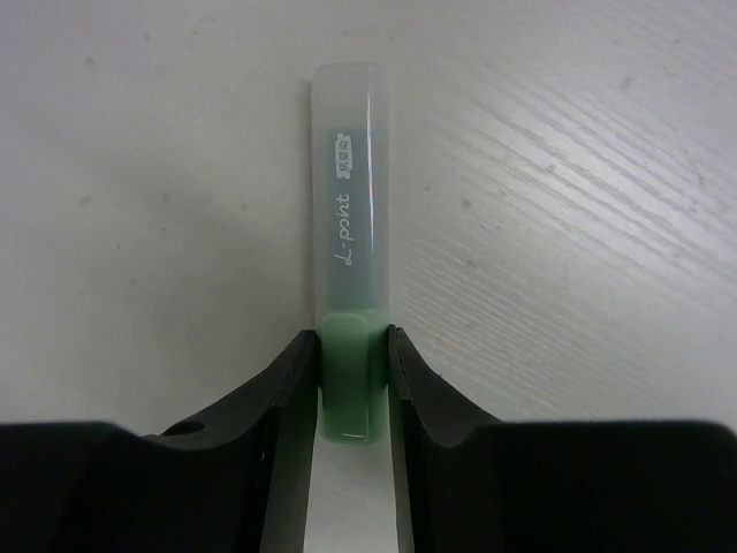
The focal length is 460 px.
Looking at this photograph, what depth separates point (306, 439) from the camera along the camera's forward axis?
11.2 cm

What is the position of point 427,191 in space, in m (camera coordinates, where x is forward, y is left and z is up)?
(0.147, -0.018, 0.028)

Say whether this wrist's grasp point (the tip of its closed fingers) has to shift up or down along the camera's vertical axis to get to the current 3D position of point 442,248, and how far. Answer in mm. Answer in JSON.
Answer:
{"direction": "up", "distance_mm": 30}

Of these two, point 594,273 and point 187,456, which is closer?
point 187,456

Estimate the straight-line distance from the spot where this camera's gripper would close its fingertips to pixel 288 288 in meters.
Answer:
0.03

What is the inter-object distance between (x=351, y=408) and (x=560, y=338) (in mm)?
73

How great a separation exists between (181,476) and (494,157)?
129 millimetres

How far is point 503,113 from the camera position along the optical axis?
5.62 inches

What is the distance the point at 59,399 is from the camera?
0.540 ft

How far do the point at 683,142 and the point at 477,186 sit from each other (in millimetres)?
65

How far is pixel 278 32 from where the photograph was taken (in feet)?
0.47

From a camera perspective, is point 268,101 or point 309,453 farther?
point 268,101

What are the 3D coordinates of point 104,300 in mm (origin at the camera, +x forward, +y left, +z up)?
(159, 94, -7)

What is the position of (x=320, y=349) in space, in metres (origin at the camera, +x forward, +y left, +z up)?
(0.139, 0.015, -0.021)

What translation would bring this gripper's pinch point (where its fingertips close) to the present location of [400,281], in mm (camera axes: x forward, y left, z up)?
(2, -15, 19)

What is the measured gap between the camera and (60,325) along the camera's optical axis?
0.527 feet

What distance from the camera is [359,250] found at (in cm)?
13.7

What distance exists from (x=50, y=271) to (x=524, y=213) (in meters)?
0.16

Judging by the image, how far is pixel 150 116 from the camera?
14.9 centimetres

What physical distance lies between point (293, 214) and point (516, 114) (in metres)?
0.08

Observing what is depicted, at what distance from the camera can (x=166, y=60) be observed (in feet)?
0.48

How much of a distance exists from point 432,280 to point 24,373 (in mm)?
151

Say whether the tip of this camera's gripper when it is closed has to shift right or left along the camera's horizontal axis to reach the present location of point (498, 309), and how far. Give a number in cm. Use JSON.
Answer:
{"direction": "right", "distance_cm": 4.7}

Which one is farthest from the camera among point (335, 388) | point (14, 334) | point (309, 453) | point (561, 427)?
point (14, 334)

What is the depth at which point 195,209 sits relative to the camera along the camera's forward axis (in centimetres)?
15.3

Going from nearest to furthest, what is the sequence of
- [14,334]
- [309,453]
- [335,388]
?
[309,453], [335,388], [14,334]

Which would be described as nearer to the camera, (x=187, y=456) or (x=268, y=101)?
(x=187, y=456)
